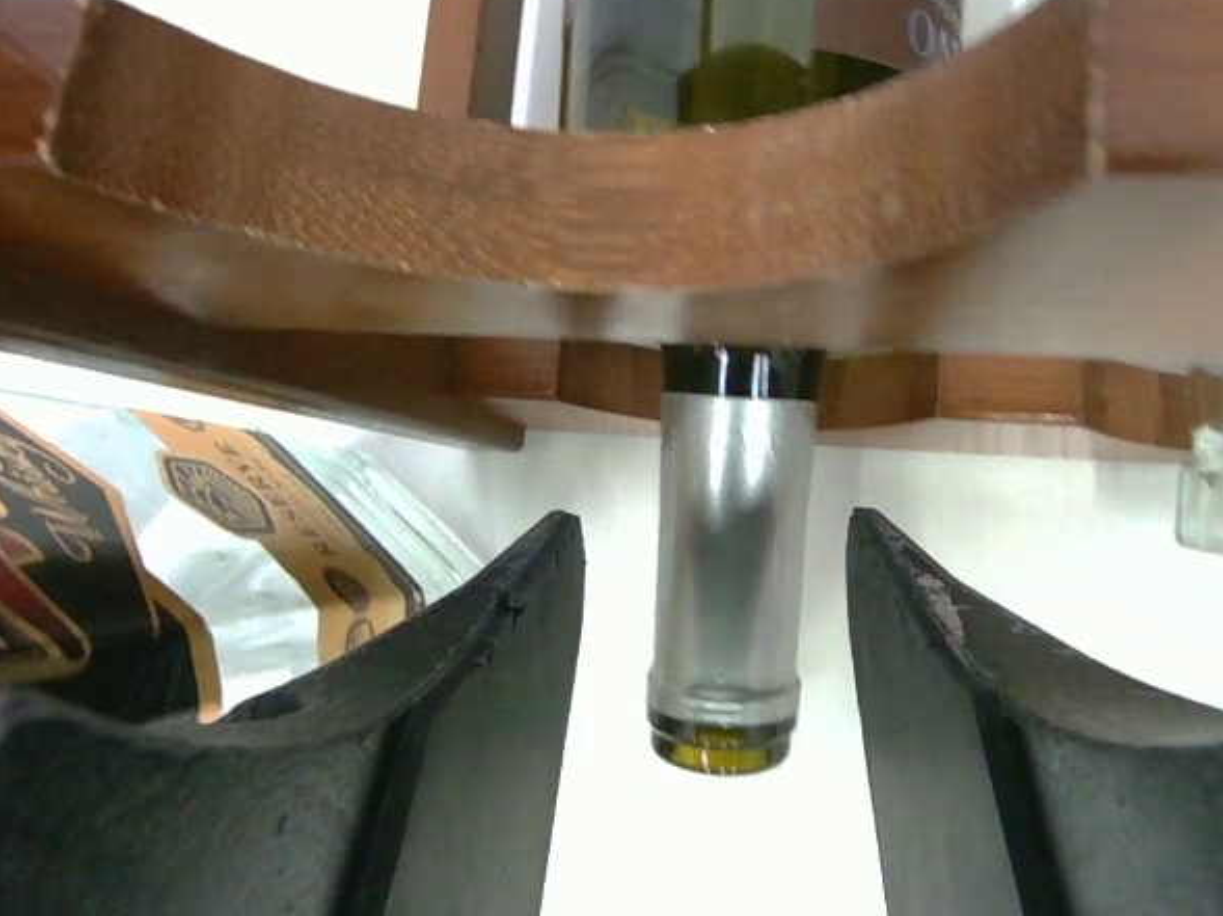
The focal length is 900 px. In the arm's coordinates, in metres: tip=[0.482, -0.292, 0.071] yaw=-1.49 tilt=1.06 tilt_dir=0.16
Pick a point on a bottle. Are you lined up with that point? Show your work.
Bottle: pixel (744, 17)
Going straight down, the gripper lands at: (720, 534)
Offset right in the image ≈ 0.008 m
Offset up in the image ≈ 0.079 m
Image right, in the arm's axes = (cos(yaw), sin(yaw)) = (cos(-1.49), sin(-1.49)) = (0.081, -0.997)
Image up, in the arm's axes = (-sin(yaw), cos(yaw)) = (0.997, 0.081)
Move = offset right × image right + offset up × image up = 0.008 × (0.081, -0.997) + 0.079 × (0.997, 0.081) = (0.079, -0.002) m
Goal = tip + move = (0.482, -0.292) + (0.079, -0.002) = (0.561, -0.294) m
Length of the move = √(0.079² + (-0.002)²) = 0.079 m
Lined up (within 0.02 m)? 0.079 ≥ 0.02, so no
